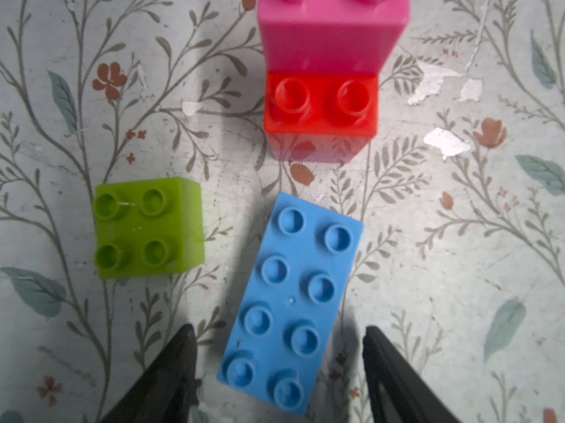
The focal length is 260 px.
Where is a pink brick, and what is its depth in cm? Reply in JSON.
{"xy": [333, 24], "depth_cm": 5.3}
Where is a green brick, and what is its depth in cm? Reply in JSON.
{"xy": [148, 229], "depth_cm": 9.0}
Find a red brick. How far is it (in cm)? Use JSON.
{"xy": [320, 104], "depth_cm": 7.1}
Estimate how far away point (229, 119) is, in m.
0.11
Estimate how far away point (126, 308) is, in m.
0.11
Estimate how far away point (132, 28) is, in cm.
11.6
